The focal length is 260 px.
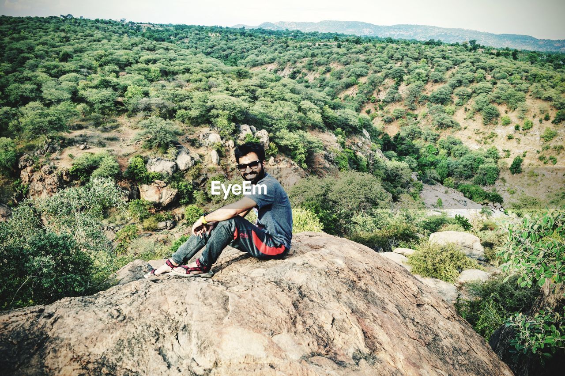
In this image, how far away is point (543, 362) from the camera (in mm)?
2914

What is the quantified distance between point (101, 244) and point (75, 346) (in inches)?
296

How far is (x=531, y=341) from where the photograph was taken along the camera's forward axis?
2969 mm

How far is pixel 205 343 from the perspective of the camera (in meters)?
2.10

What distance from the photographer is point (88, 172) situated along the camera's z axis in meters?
18.0

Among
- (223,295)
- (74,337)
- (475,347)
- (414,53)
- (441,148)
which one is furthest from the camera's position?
(414,53)

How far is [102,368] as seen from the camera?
184cm

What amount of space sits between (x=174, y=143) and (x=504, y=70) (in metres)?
61.0

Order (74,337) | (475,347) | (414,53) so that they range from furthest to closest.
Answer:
1. (414,53)
2. (475,347)
3. (74,337)

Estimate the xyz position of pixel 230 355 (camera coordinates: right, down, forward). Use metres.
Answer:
(-0.42, 1.33, 2.03)

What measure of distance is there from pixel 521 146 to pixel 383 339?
173ft

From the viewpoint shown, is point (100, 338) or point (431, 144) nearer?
point (100, 338)

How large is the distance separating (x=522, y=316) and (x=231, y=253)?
417 centimetres

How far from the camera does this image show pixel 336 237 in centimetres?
498

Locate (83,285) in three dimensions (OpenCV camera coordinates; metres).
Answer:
(-3.62, 1.77, 4.65)

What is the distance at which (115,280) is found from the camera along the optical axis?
15.6ft

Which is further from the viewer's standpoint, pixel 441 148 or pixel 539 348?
pixel 441 148

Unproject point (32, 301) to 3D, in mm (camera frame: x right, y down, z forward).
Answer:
(-3898, 1758, 3982)

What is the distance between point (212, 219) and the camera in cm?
295

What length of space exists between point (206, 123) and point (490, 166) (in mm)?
40522

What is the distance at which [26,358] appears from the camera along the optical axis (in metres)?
1.78

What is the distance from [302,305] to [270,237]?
949 mm

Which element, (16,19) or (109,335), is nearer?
(109,335)
